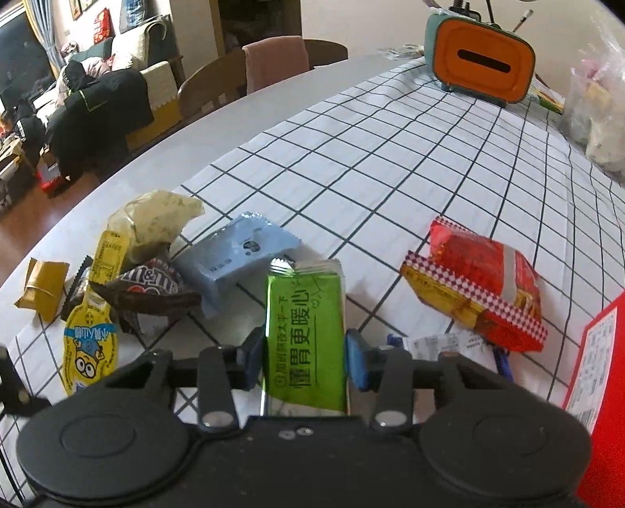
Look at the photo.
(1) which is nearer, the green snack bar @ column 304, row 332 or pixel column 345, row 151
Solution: the green snack bar @ column 304, row 332
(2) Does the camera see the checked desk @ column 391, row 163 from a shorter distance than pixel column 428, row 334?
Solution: no
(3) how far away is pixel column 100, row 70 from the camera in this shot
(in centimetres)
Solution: 133.5 cm
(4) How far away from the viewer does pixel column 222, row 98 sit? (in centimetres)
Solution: 53.0 cm
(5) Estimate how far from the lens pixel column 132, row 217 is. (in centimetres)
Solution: 15.5 cm
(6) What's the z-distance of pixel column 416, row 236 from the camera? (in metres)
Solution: 0.217 m
